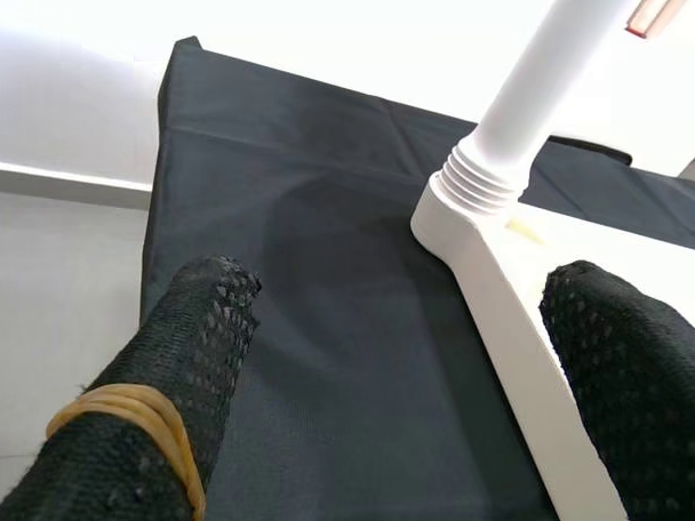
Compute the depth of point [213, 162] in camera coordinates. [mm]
277

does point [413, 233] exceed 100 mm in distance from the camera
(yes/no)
yes

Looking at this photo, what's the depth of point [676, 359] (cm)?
6.5

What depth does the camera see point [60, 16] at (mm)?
830

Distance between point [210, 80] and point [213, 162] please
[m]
0.119

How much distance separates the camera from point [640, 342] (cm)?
7.1

